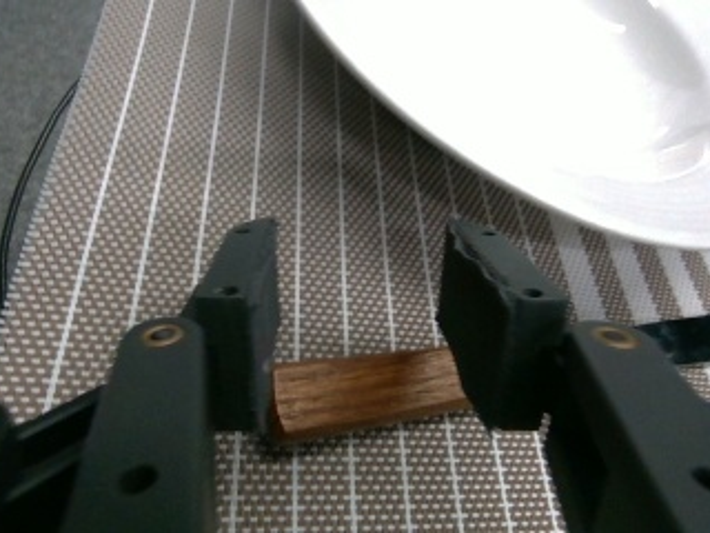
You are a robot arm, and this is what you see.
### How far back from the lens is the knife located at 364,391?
10.4 centimetres

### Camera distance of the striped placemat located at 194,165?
13.2 centimetres

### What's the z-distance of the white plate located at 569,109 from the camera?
19.7 centimetres

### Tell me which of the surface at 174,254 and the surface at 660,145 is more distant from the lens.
The surface at 660,145

